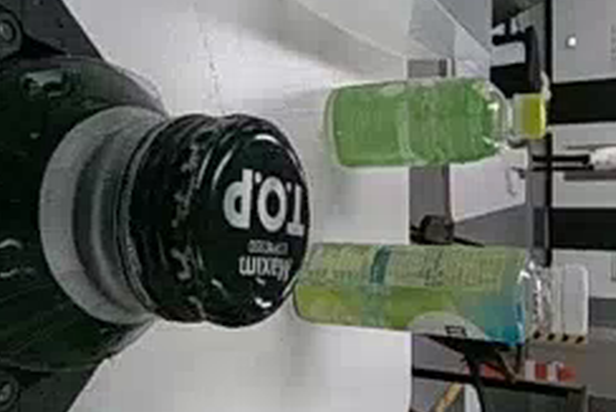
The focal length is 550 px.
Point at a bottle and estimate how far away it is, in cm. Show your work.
Pixel: (412, 122)
Endpoints: (326, 122), (544, 122)
Size in the image = 544 - 326 = 218 px
Real size: about 15.2 cm
Distance from the camera = focal length * real size / size in the image = 550 * 15.2 / 218 = 38.3 cm
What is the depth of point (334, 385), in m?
0.42
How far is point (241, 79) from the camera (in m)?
0.31
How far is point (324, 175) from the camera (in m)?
0.41
